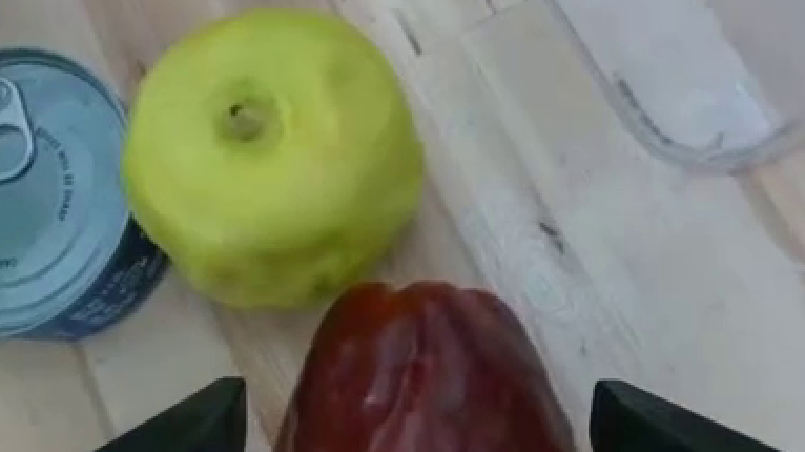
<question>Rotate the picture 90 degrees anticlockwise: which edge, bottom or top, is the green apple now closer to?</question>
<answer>bottom</answer>
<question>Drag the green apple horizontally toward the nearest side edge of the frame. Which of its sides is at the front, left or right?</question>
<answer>left</answer>
